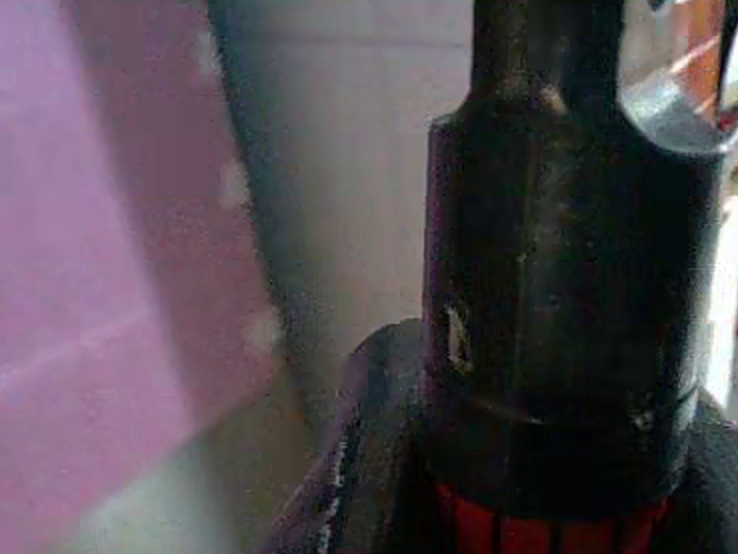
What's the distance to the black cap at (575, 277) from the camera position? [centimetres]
5.5 cm
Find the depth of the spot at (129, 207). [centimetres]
64.0 cm
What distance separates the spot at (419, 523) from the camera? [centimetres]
6.4 cm
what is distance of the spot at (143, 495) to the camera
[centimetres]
68.9 cm
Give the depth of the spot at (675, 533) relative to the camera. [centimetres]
6.3 cm
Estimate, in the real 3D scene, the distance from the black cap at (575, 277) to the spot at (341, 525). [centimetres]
2.6 cm
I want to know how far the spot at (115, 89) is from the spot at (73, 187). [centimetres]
7.8 cm
